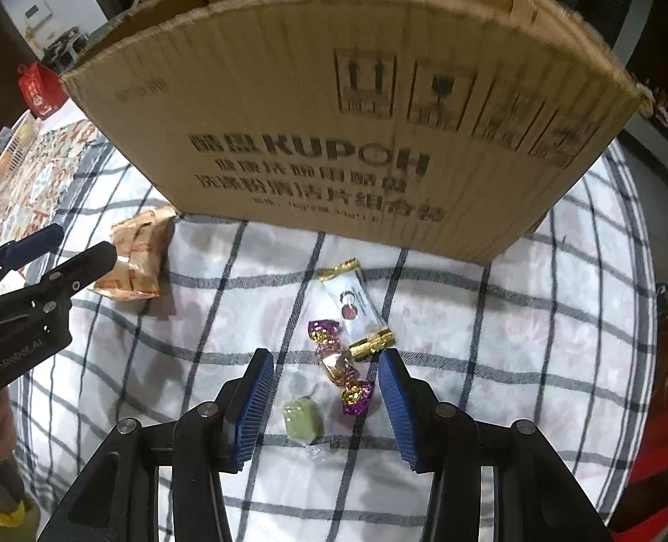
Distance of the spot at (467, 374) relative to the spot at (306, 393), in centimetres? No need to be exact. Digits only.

10

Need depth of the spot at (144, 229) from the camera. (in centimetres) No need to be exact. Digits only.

18

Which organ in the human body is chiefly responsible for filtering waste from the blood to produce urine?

The kidney

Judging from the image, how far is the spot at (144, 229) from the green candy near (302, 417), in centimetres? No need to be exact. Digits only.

17

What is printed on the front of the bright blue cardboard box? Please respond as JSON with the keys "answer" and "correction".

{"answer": "The brand name KUPOH, along with Chinese text and handling symbols", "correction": "The cardboard box is brown, not bright blue"}

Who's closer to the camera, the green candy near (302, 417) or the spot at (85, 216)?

green candy near (302, 417)

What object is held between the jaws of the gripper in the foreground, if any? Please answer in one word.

Nothing

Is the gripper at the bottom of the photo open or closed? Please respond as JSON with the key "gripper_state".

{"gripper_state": "open"}

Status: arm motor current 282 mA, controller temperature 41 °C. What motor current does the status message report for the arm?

282 mA

